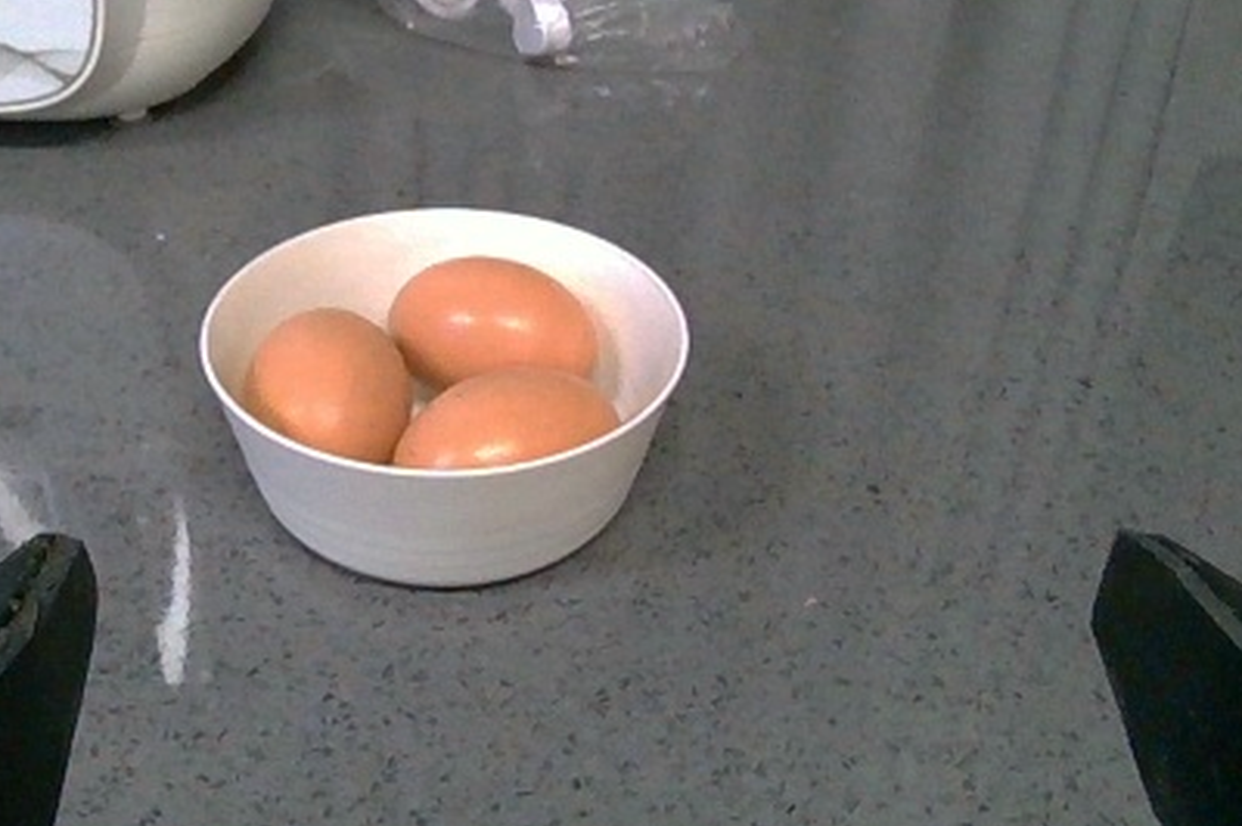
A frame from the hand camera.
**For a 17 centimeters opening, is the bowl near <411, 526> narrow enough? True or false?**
true

